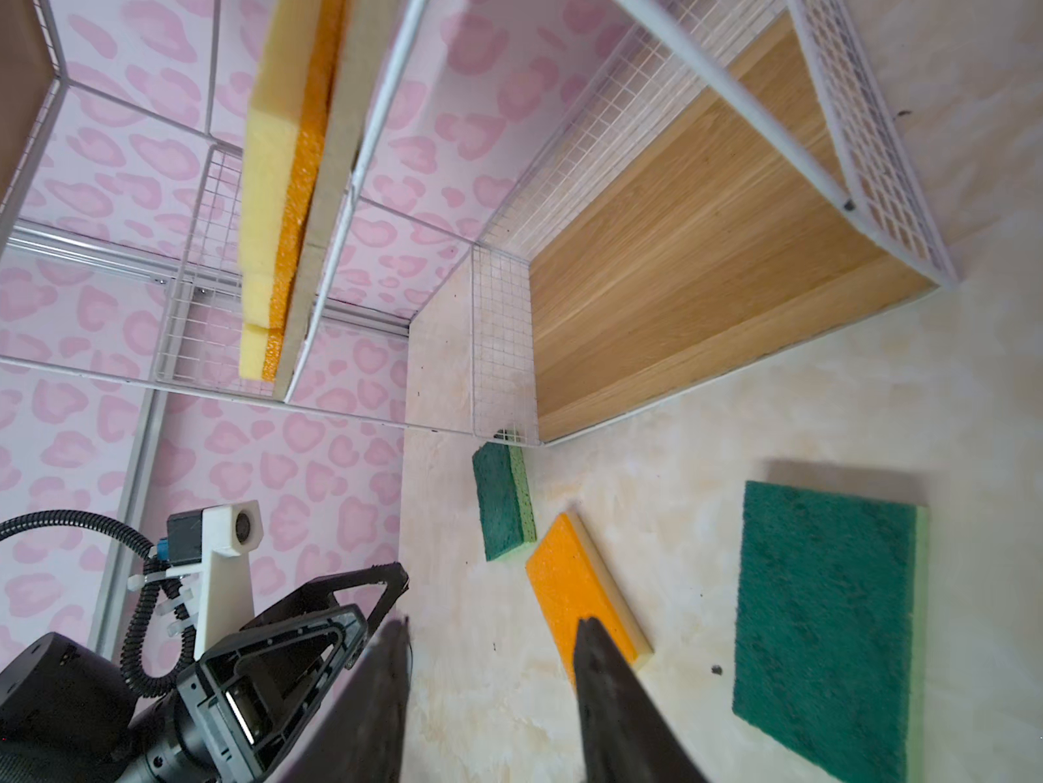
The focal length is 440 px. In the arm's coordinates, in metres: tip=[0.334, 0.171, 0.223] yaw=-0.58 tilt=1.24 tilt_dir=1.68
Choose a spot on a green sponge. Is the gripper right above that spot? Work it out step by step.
Green sponge: at (833, 552)
Spot straight below the gripper: (888, 604)
Offset right in the image ≈ -0.016 m
Offset up in the image ≈ 0.019 m
Image right, in the arm's axes = (cos(yaw), sin(yaw)) = (cos(-0.58), sin(-0.58)) = (0.836, -0.548)
Image up, in the arm's axes = (-sin(yaw), cos(yaw)) = (0.548, 0.836)
Move = offset right · image right + offset up · image up = -0.016 · (0.836, -0.548) + 0.019 · (0.548, 0.836) = (-0.003, 0.025) m
Target = tip + move = (0.334, 0.171) + (-0.003, 0.025) = (0.331, 0.196) m
Distance to move = √((-0.003)² + 0.025²) = 0.025 m
Lined up (within 0.02 m)? 0.025 ≥ 0.02, so no
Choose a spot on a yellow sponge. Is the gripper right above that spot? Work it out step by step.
Yellow sponge: at (572, 583)
Spot straight below the gripper: (888, 604)
Offset right in the image ≈ -0.204 m
Offset up in the image ≈ 0.004 m
Image right, in the arm's axes = (cos(yaw), sin(yaw)) = (cos(-0.58), sin(-0.58)) = (0.836, -0.548)
Image up, in the arm's axes = (-sin(yaw), cos(yaw)) = (0.548, 0.836)
Move = offset right · image right + offset up · image up = -0.204 · (0.836, -0.548) + 0.004 · (0.548, 0.836) = (-0.168, 0.115) m
Target = tip + move = (0.334, 0.171) + (-0.168, 0.115) = (0.166, 0.286) m
Distance to move = √((-0.168)² + 0.115²) = 0.204 m
Lined up (within 0.02 m)? 0.204 ≥ 0.02, so no
